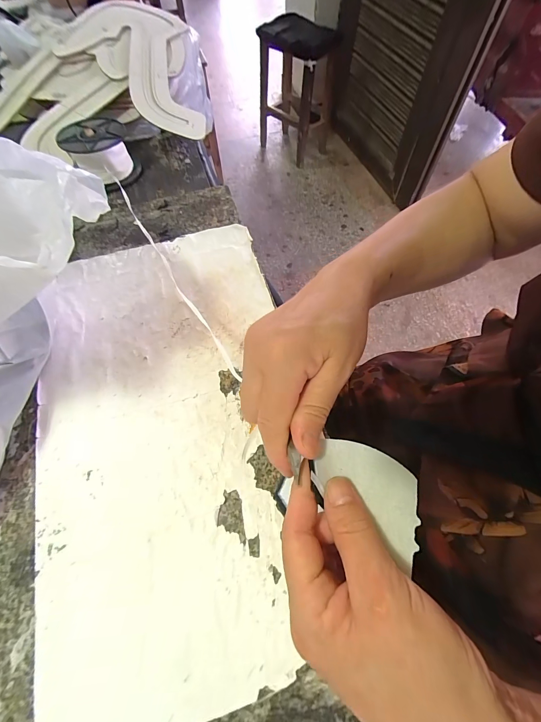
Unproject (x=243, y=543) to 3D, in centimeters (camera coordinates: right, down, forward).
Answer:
(-2.1, 14.4, 24.0)

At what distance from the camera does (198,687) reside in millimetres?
202

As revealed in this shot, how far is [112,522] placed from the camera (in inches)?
9.74

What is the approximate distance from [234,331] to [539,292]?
11.81 inches

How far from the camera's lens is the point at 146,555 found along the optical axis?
0.779ft

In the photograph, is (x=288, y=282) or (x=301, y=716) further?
(x=288, y=282)

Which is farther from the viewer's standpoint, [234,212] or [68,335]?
[234,212]

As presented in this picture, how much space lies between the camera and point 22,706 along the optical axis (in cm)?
20.0

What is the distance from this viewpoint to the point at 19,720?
0.646 feet

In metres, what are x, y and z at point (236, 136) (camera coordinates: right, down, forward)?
(-0.236, -1.560, 2.117)

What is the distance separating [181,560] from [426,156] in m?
1.70

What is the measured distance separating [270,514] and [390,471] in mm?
108

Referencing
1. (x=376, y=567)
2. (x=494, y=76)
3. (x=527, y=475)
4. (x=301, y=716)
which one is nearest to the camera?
(x=376, y=567)

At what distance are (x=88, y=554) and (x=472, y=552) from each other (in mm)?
356

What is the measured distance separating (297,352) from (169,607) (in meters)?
0.21

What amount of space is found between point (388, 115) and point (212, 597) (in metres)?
1.96

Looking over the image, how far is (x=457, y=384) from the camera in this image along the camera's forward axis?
32.6cm

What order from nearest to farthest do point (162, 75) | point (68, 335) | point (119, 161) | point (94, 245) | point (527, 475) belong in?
point (527, 475), point (68, 335), point (94, 245), point (119, 161), point (162, 75)

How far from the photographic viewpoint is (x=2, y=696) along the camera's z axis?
0.20 m

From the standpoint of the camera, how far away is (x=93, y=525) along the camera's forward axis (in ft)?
0.81

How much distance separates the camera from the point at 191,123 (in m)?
0.50

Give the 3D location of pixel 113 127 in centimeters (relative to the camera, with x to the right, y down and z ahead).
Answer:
(-22.8, -33.8, 44.2)

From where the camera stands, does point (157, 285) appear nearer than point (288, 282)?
Yes
